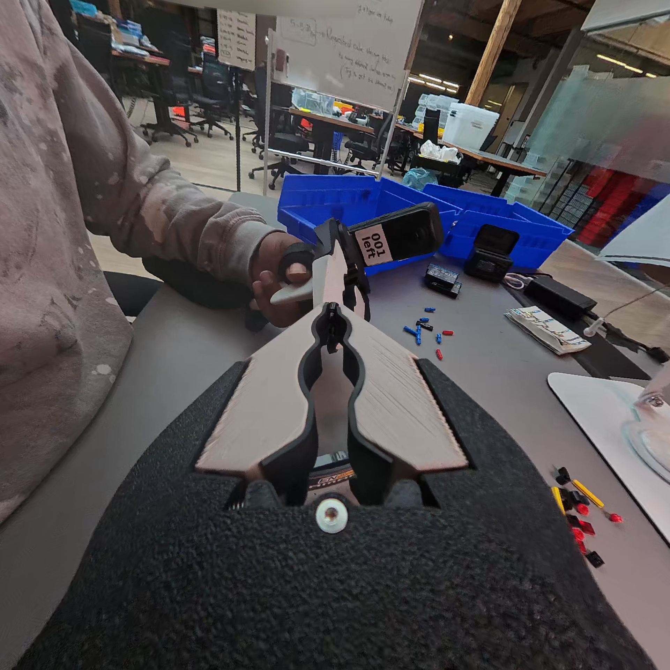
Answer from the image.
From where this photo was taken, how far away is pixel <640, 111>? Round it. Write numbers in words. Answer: Three hundred forty-eight centimetres.
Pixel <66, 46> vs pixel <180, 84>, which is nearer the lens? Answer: Pixel <66, 46>.
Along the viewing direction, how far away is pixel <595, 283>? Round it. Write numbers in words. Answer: Two hundred ninety centimetres.
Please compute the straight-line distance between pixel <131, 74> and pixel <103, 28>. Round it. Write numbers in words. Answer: One hundred nine centimetres.
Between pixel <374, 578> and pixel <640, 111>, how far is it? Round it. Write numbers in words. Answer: Five hundred eighty-three centimetres.
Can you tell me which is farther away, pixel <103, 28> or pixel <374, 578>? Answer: Pixel <103, 28>.
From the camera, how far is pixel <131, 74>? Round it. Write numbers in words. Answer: Three hundred twenty-two centimetres.
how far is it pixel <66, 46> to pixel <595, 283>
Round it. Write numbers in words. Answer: Three hundred ninety-six centimetres.
